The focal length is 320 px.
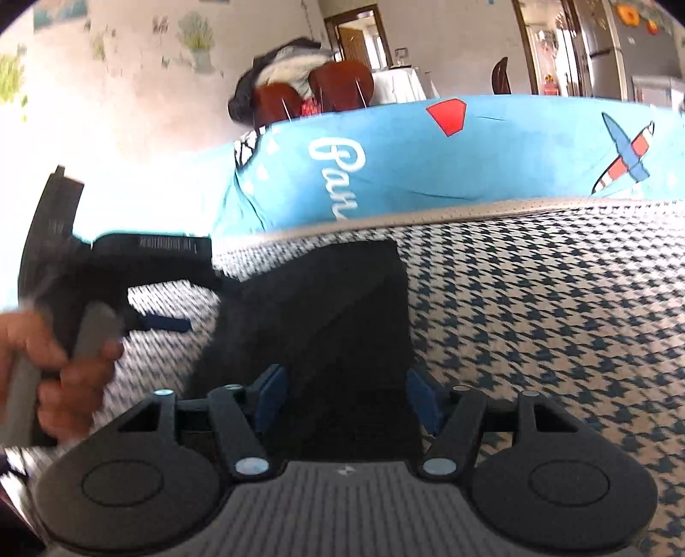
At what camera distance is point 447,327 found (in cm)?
25.9

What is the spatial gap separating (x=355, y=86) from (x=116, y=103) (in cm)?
121.8

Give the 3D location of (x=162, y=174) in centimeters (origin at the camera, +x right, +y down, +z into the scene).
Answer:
(-37.0, -24.3, 52.4)

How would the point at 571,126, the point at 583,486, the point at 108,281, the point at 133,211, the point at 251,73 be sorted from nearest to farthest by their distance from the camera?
the point at 583,486, the point at 108,281, the point at 571,126, the point at 133,211, the point at 251,73

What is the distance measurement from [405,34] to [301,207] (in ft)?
12.577

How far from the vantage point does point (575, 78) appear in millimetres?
1892

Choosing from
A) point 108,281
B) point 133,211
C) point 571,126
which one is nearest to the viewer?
point 108,281

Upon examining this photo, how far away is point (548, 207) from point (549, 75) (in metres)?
3.500

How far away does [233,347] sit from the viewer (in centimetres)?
30.7

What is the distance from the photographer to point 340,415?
19.3cm

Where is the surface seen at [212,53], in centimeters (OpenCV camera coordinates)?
(-82.4, -148.3, 138.9)

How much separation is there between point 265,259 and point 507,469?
0.437 meters

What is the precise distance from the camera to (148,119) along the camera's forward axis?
3.706 feet

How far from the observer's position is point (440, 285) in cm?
30.5

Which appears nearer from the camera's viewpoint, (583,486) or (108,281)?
(583,486)

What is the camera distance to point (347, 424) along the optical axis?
0.186 m

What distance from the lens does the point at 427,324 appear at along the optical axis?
26.8 cm

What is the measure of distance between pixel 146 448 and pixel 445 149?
488 mm

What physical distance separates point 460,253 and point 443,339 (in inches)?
5.23

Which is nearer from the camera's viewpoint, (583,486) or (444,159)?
(583,486)

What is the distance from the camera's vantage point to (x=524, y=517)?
0.124ft

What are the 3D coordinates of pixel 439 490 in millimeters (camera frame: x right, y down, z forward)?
(17, 35, 49)

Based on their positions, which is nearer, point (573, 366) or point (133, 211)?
point (573, 366)
